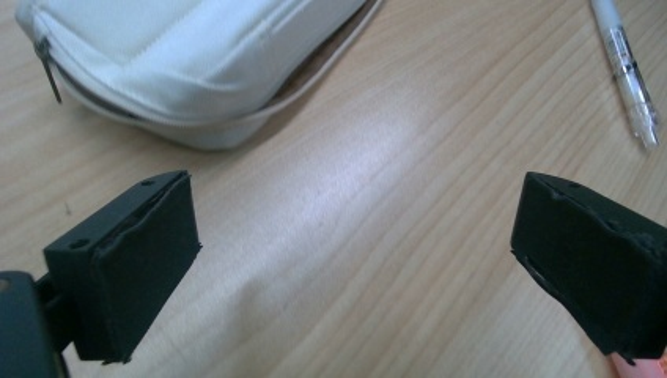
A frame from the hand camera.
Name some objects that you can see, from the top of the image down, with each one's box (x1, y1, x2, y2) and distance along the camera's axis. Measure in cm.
white pen: [591, 0, 659, 150]; 19.9 cm
white pencil case: [16, 0, 381, 150]; 13.6 cm

